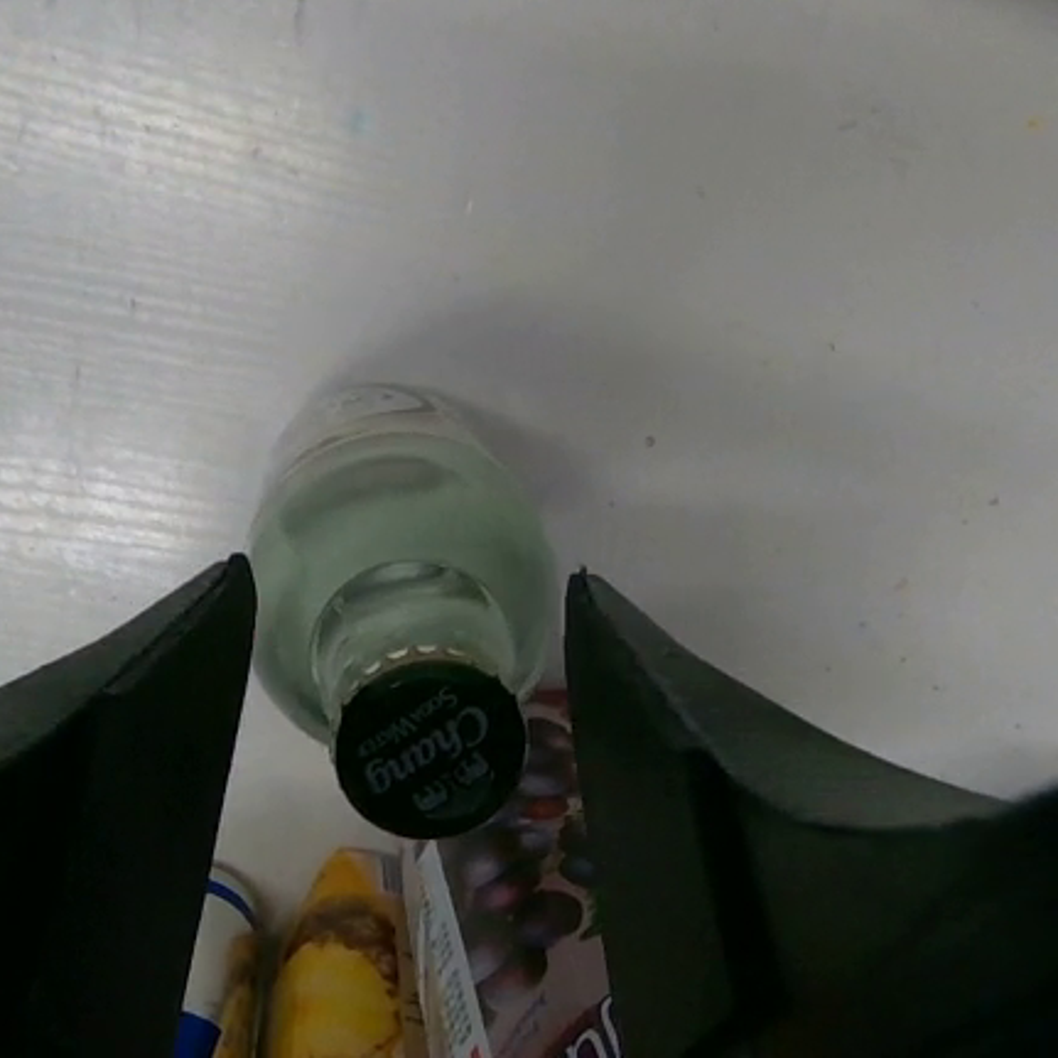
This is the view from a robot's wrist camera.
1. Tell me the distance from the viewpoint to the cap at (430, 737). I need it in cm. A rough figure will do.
13
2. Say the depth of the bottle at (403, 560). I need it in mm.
156
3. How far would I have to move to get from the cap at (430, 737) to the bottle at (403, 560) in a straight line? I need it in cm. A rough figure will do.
3
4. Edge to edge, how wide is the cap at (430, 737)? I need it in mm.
26
